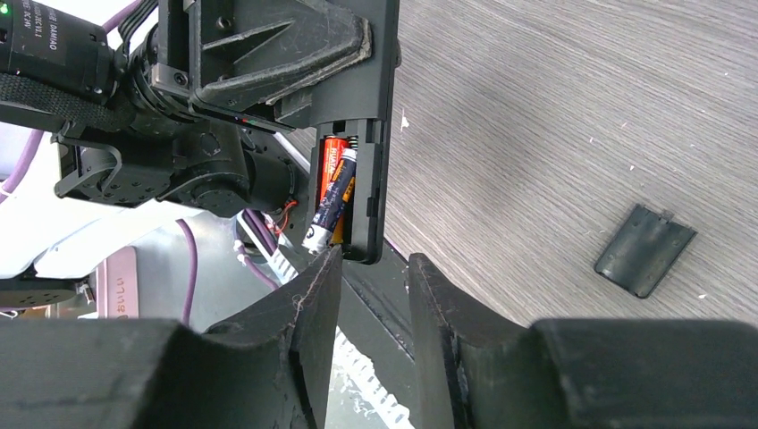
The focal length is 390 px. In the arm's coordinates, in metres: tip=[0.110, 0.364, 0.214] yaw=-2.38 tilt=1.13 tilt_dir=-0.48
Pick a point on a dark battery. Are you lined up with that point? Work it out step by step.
Dark battery: pixel (338, 196)
Spot straight below the gripper: (373, 259)
Offset right in the image ≈ -0.010 m
Offset up in the image ≈ 0.025 m
Image right, in the arm's axes = (cos(yaw), sin(yaw)) = (cos(-2.38), sin(-2.38)) = (-0.724, -0.690)
Image up, in the arm's axes = (-sin(yaw), cos(yaw)) = (0.690, -0.724)
Move = offset right × image right + offset up × image up = -0.010 × (-0.724, -0.690) + 0.025 × (0.690, -0.724) = (0.024, -0.011) m
Target = tip + move = (0.110, 0.364) + (0.024, -0.011) = (0.134, 0.353) m
Length of the move = √(0.024² + (-0.011)²) = 0.026 m
Lined up (within 0.02 m)? 0.026 ≥ 0.02, so no
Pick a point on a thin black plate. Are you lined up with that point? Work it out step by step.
Thin black plate: pixel (651, 240)
Spot straight below the gripper: (373, 259)
Offset right in the image ≈ 0.094 m
Offset up in the image ≈ 0.018 m
Image right, in the arm's axes = (cos(yaw), sin(yaw)) = (cos(-2.38), sin(-2.38)) = (-0.724, -0.690)
Image up, in the arm's axes = (-sin(yaw), cos(yaw)) = (0.690, -0.724)
Move = offset right × image right + offset up × image up = 0.094 × (-0.724, -0.690) + 0.018 × (0.690, -0.724) = (-0.056, -0.078) m
Target = tip + move = (0.110, 0.364) + (-0.056, -0.078) = (0.054, 0.286) m
Length of the move = √((-0.056)² + (-0.078)²) = 0.096 m
Lined up (within 0.02 m)? 0.096 ≥ 0.02, so no
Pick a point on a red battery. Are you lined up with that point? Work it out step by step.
Red battery: pixel (335, 145)
Spot straight below the gripper: (373, 259)
Offset right in the image ≈ -0.014 m
Offset up in the image ≈ 0.046 m
Image right, in the arm's axes = (cos(yaw), sin(yaw)) = (cos(-2.38), sin(-2.38)) = (-0.724, -0.690)
Image up, in the arm's axes = (-sin(yaw), cos(yaw)) = (0.690, -0.724)
Move = offset right × image right + offset up × image up = -0.014 × (-0.724, -0.690) + 0.046 × (0.690, -0.724) = (0.042, -0.024) m
Target = tip + move = (0.110, 0.364) + (0.042, -0.024) = (0.152, 0.340) m
Length of the move = √(0.042² + (-0.024)²) = 0.048 m
Lined up (within 0.02 m)? 0.048 ≥ 0.02, so no
